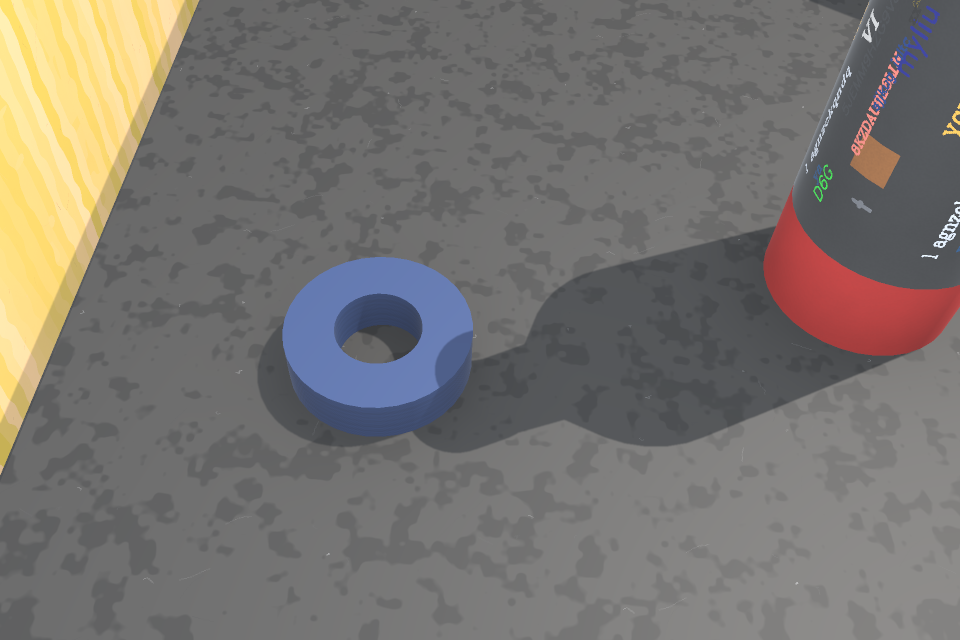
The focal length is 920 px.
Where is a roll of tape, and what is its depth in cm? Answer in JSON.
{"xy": [383, 386], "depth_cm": 31.7}
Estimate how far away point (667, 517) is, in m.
0.311
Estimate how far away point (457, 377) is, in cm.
32.5
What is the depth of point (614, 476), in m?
0.320
